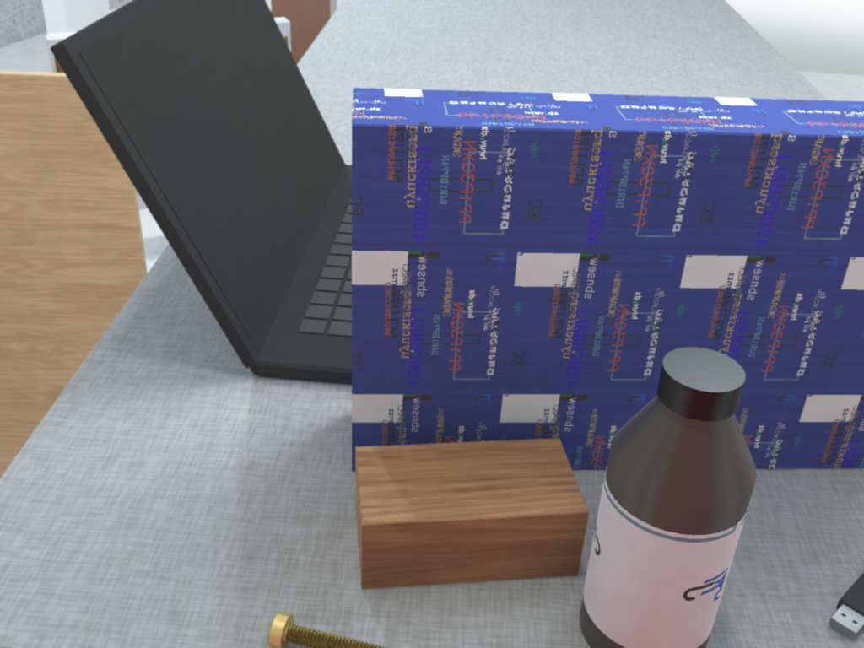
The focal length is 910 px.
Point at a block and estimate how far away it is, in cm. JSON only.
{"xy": [467, 512], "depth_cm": 40.8}
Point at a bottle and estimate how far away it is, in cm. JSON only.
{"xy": [670, 510], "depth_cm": 33.8}
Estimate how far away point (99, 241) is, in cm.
128.1
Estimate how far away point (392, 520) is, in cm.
40.2
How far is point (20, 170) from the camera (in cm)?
122.4
